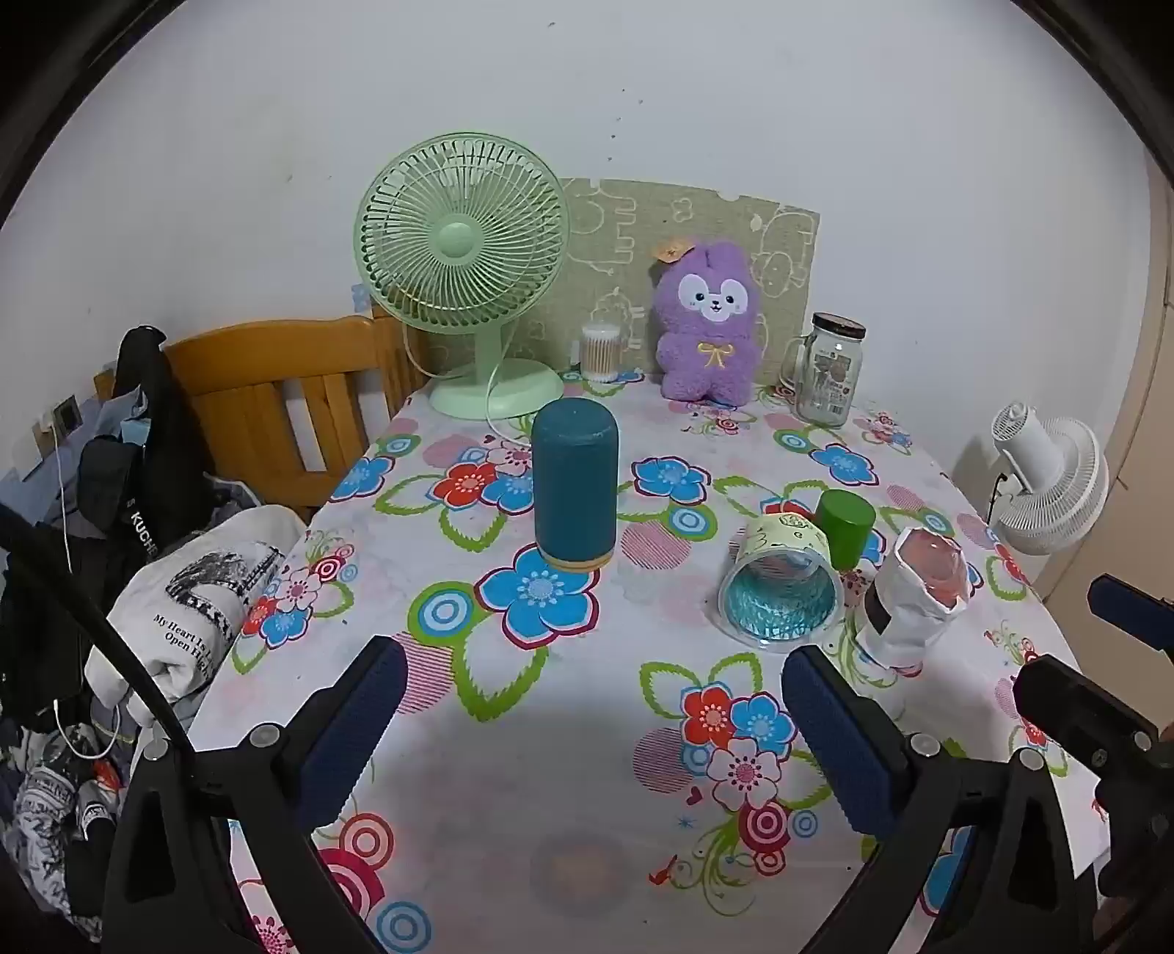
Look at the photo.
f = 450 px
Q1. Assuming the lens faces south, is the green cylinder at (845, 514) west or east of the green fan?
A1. west

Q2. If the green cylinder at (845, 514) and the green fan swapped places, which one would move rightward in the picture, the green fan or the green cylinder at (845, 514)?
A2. the green fan

